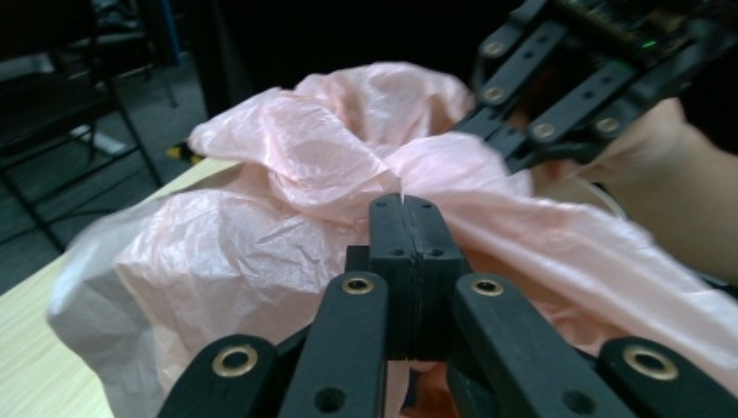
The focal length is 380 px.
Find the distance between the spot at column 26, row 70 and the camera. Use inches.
About 59 inches

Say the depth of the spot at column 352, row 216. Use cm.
About 13 centimetres

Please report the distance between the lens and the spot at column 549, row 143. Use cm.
About 13 centimetres

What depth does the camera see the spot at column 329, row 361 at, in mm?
About 55 millimetres

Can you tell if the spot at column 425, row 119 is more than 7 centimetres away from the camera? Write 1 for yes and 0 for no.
1

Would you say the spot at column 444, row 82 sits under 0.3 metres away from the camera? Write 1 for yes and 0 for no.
1

